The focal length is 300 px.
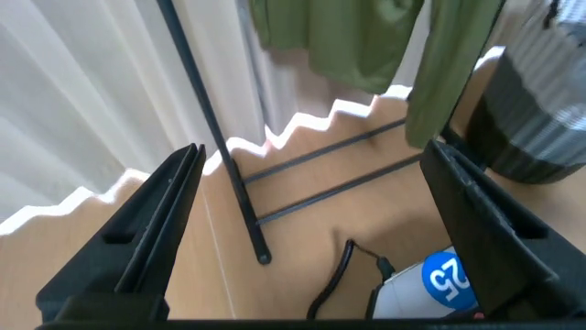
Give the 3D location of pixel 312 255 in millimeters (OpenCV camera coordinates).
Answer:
(66, 257, 835)

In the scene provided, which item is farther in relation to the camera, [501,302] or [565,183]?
[565,183]

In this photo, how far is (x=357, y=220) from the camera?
0.882 m

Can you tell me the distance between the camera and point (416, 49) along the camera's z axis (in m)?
1.020

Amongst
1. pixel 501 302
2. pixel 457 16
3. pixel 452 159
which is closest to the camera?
pixel 501 302

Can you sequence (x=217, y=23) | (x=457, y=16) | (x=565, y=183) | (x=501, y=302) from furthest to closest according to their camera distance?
1. (x=565, y=183)
2. (x=217, y=23)
3. (x=457, y=16)
4. (x=501, y=302)

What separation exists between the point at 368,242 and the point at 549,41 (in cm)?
62.9

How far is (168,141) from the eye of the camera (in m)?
0.980

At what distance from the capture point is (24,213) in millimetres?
965

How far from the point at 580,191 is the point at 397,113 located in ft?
1.914

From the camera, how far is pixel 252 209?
0.908 m

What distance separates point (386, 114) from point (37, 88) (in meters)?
1.025

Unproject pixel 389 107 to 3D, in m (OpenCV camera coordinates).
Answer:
(0.374, -0.206, 1.115)

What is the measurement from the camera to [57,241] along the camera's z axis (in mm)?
930

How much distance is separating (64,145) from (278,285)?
0.694m

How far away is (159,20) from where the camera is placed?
2.169 feet

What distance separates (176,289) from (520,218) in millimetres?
873

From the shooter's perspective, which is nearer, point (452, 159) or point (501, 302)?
point (501, 302)

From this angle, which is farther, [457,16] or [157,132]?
[157,132]

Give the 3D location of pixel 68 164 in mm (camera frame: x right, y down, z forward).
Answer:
(-630, 5, 853)

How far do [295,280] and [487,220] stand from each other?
0.752m

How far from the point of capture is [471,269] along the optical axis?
12.2 centimetres

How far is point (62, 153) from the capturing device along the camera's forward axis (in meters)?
0.826
